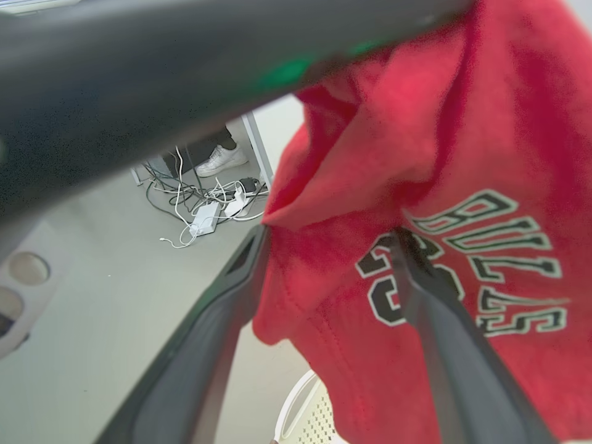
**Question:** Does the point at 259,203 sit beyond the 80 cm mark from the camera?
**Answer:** Yes

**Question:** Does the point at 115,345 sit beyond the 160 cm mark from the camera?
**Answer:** No

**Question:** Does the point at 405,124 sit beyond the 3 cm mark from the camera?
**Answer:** Yes

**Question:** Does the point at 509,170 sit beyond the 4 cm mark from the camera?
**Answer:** Yes

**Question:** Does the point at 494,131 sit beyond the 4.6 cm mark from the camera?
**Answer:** Yes

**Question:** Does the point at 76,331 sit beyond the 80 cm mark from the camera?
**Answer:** Yes

